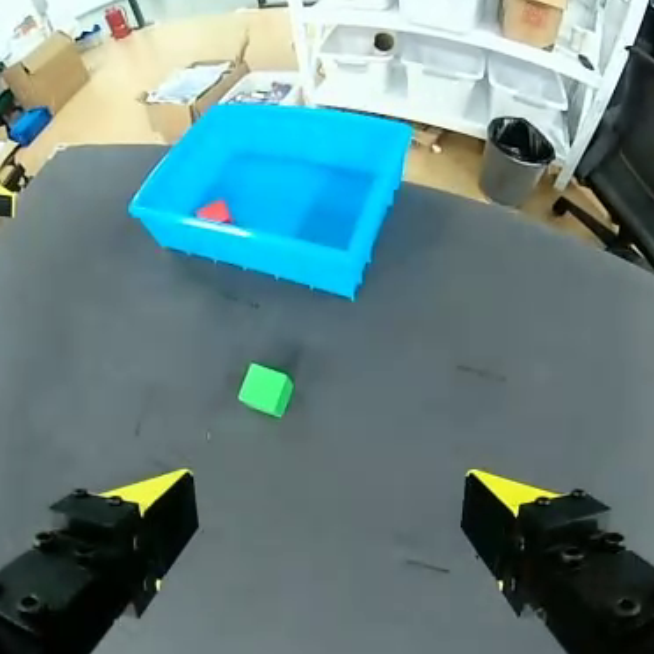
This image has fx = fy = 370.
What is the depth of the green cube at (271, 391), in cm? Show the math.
True span ≈ 3.7 cm
Endpoints: (242, 382), (289, 398)
Apparent span = √((289 − 242)² + (398 − 382)²) = 50 px
Distance = focal length × true span ÷ apparent span = 370 × 3.7 ÷ 50 = 27.4 cm
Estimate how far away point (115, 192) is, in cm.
39.3
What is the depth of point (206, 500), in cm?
26.5
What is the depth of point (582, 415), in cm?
26.9
